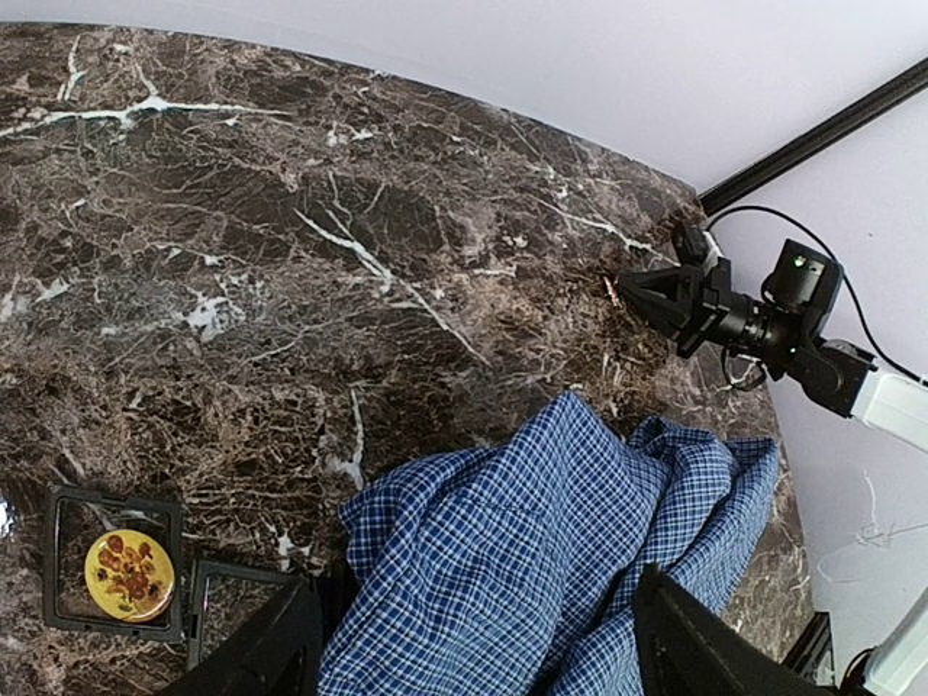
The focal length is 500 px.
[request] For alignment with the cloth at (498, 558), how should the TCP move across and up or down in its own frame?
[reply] Right by 1.7cm, down by 10.5cm.
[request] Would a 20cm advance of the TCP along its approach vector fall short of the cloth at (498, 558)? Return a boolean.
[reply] False
